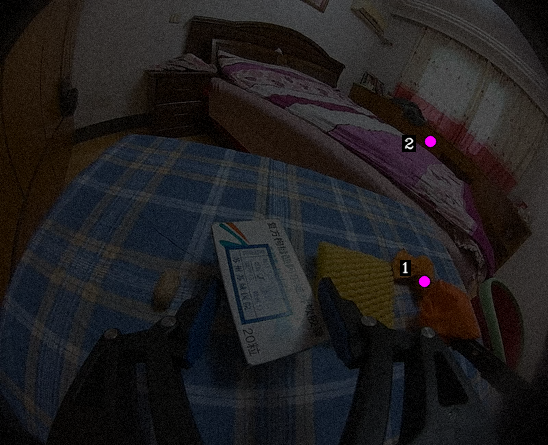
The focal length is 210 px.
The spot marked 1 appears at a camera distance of 7.1 in.
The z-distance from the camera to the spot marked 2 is 82.0 in.
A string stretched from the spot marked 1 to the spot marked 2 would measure 118.5 in.
